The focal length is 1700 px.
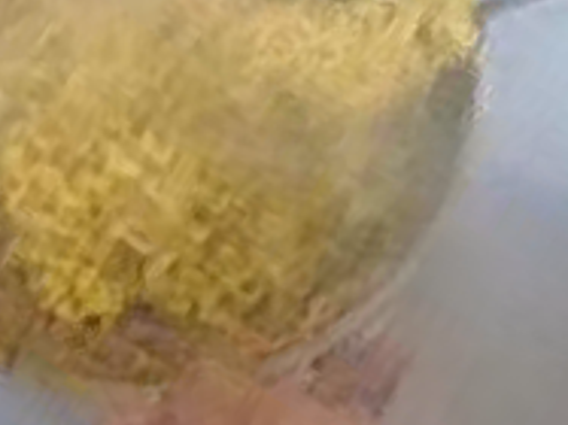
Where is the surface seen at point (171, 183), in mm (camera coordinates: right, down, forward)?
(-36, -9, 543)

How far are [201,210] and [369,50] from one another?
7.8 centimetres

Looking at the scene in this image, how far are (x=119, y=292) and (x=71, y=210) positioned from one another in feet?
0.10

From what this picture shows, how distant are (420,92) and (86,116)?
0.12 m

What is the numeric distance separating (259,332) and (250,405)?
82 millimetres

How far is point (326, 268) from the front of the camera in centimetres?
53.8

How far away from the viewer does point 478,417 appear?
0.59m

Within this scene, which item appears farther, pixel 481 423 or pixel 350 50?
pixel 481 423

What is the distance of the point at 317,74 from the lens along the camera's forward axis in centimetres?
51.5

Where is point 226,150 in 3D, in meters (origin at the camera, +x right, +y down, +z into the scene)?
(-0.018, -0.020, 0.545)

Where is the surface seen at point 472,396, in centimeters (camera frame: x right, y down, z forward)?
(6.5, 6.3, 59.0)

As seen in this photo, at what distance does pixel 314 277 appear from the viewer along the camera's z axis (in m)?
0.54

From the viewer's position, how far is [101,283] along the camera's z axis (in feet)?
1.76

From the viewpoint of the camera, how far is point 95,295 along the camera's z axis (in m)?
0.54

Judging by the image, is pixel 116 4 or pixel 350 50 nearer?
pixel 350 50

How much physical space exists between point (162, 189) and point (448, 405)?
0.13m

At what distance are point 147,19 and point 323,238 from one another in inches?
3.81

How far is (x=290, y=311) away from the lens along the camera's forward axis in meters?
0.54

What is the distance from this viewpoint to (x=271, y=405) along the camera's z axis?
0.46m

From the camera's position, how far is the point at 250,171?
1.783ft
